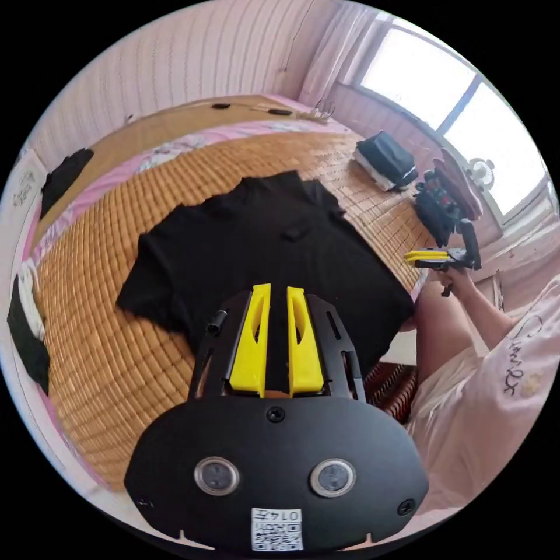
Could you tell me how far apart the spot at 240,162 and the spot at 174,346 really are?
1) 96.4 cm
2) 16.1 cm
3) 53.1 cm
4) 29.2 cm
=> 3
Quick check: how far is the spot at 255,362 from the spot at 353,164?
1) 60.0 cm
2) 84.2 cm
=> 2
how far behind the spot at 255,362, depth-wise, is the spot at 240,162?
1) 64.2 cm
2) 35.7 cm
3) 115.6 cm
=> 2
